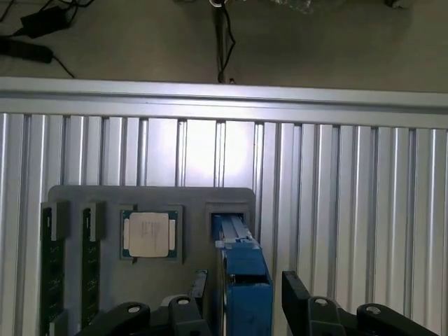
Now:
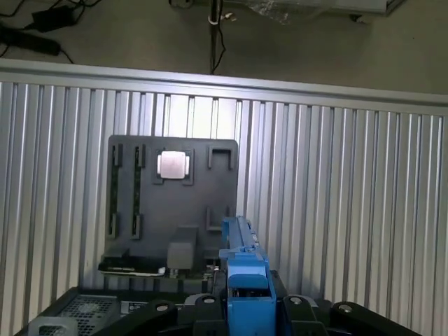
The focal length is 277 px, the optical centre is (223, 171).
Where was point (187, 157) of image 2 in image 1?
[173, 222]
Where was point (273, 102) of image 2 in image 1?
[311, 123]
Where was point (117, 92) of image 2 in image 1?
[63, 116]
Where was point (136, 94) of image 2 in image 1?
[92, 119]
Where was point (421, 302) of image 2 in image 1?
out of view
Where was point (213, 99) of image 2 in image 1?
[215, 121]
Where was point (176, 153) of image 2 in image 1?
[154, 216]
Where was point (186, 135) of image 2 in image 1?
[175, 181]
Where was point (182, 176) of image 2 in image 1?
[165, 253]
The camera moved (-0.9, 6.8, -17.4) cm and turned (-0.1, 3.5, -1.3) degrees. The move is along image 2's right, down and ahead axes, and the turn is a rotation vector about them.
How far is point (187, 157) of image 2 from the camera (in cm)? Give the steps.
Same point in image 1: (173, 222)
Lens distortion: small
Corrected for the turn = (173, 222) rotated by (0.1, -3.5, 1.3) degrees = (154, 221)
Shift in y = 221 - 157 = 64 px
Pixels from centre = 221 - 171 = 50 px
Depth = (focal length * move down - pixels from centre * move ahead) / shift = (277 * 6.8 - 50 * (-17.4)) / 64 = (1883.6 - (-870)) / 64 = 2753.6 / 64 = 43.0 cm
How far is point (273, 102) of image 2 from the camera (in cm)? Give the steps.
Same point in image 1: (311, 123)
Lens distortion: small
Corrected for the turn = (311, 123) rotated by (0.1, -3.5, 1.3) degrees = (294, 125)
Shift in y = 125 - 102 = 23 px
Pixels from centre = 125 - 171 = -46 px
Depth = (focal length * move down - pixels from centre * move ahead) / shift = (277 * 6.8 - (-46) * (-17.4)) / 23 = (1883.6 - 800.4) / 23 = 1083.2 / 23 = 47.1 cm
